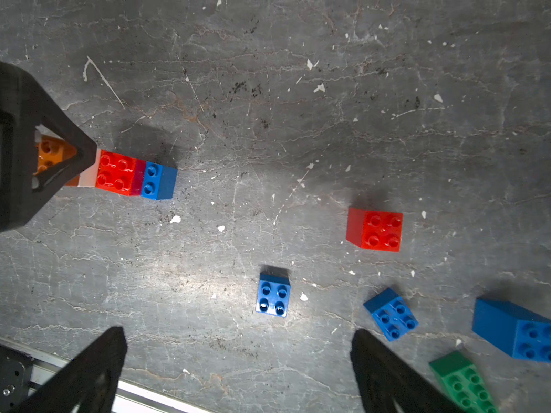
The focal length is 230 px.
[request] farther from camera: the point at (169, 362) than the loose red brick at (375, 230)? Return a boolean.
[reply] True
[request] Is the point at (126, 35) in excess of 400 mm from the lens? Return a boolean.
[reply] False
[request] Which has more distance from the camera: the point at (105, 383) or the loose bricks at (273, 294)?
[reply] loose bricks at (273, 294)
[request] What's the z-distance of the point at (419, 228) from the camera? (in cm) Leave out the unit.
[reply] 25.7
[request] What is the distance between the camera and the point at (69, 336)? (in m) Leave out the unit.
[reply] 0.242
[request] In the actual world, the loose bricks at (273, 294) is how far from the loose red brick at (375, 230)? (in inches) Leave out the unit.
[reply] 4.3
